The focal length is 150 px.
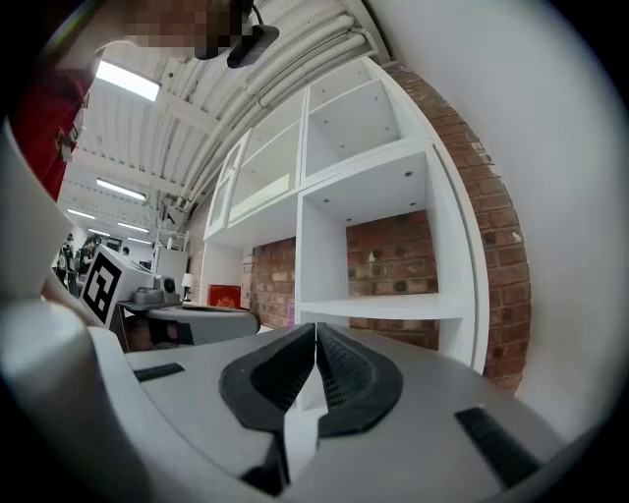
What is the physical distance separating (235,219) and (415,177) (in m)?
0.570

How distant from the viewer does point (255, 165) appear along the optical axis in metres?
0.626

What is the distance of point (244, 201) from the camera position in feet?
1.603

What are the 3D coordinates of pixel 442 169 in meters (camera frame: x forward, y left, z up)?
(0.163, -0.187, 0.119)

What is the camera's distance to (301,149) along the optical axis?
0.372 m

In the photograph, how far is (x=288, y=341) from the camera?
0.255ft

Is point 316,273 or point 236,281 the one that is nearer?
point 316,273

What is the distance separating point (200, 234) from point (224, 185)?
1.847m

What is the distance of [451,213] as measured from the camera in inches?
6.05

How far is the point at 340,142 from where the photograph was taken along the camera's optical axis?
1.684ft

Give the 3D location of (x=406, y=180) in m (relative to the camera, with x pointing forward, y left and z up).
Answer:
(0.257, -0.182, 0.141)

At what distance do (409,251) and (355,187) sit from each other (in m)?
0.307

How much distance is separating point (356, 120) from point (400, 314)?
1.945 ft

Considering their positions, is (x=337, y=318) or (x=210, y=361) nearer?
(x=210, y=361)

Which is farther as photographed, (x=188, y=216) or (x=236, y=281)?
(x=188, y=216)

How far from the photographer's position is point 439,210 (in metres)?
0.205

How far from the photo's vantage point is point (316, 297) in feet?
1.042
